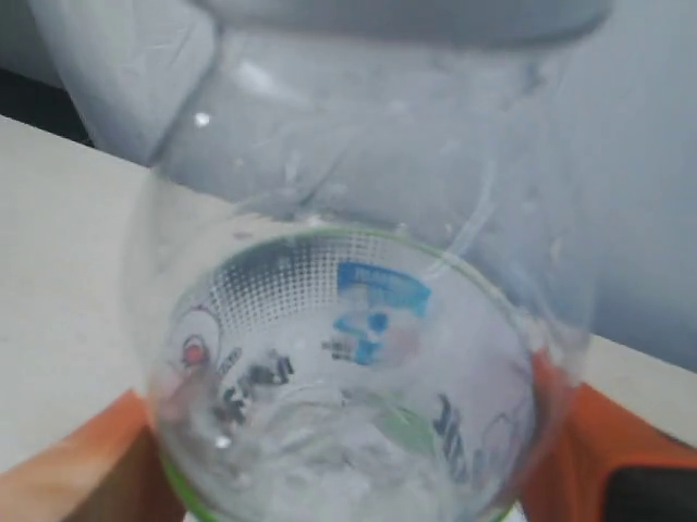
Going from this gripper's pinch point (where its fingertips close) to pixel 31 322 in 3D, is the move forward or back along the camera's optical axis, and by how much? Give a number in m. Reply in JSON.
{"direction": "forward", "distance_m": 0.289}

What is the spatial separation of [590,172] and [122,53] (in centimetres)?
47.9

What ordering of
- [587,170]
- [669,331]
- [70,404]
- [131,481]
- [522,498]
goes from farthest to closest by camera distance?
[669,331] → [587,170] → [70,404] → [522,498] → [131,481]

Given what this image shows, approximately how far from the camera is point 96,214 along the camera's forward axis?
50.1cm

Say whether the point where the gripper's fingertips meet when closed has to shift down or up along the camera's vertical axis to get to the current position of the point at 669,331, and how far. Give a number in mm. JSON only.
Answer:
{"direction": "down", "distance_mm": 61}

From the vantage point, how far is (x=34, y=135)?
56.6 cm

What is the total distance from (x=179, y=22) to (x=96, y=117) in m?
0.198

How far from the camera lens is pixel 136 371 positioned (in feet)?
1.300

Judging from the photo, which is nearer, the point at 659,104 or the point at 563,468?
the point at 563,468

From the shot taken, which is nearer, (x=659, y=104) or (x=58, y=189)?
(x=659, y=104)

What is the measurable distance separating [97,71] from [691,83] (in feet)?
1.866

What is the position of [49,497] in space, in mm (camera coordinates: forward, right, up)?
(66, -36, -32)

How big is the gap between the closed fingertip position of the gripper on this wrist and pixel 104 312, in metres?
0.364

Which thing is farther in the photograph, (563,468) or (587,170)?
(587,170)

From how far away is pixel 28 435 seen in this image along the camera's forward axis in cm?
35.1

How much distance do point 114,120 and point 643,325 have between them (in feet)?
2.051

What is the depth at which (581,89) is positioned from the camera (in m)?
0.431

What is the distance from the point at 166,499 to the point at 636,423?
7.8cm

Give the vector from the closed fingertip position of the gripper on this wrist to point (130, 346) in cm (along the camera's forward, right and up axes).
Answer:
(28.9, -16.6, -4.8)

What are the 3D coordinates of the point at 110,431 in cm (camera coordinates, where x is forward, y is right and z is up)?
(8.3, -3.6, -3.0)

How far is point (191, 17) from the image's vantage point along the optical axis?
51.1 cm

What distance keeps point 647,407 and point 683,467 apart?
1.543 feet

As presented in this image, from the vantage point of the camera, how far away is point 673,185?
45.5 centimetres

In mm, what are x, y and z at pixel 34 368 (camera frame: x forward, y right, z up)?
(385, -222, -92)

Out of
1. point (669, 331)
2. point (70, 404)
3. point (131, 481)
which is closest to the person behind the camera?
point (131, 481)

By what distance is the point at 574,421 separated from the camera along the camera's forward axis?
3.27 inches

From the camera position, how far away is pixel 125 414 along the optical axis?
0.089m
